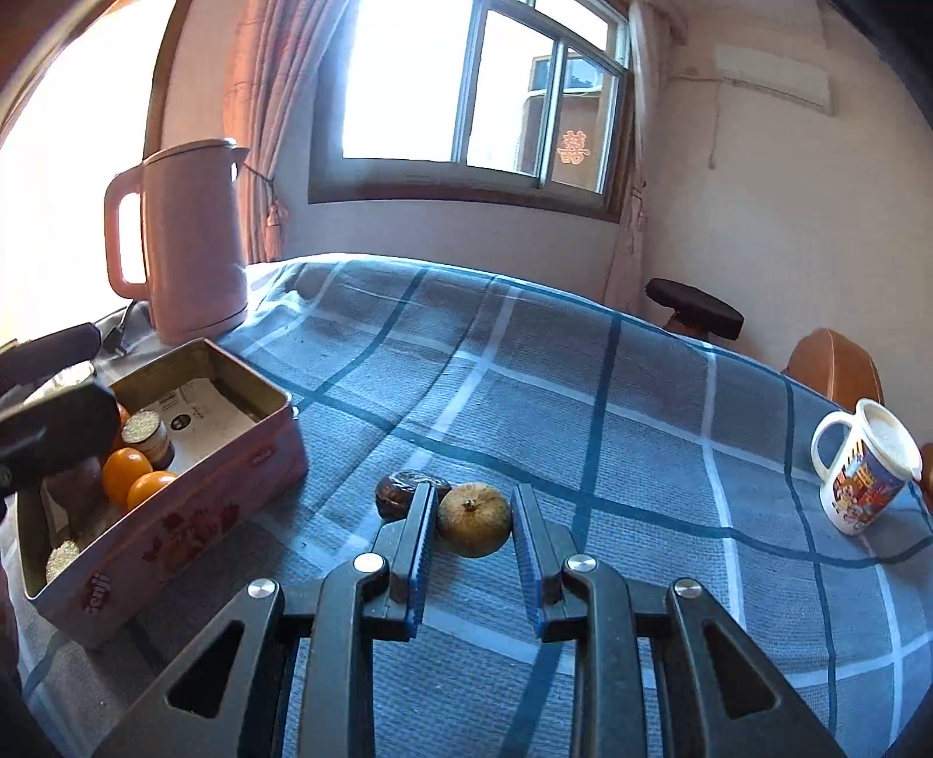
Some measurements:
Determine the vector, in cm, from the camera's origin to the pink kettle, with components along x right, y down, z forward. (-30.8, -12.6, 29.4)
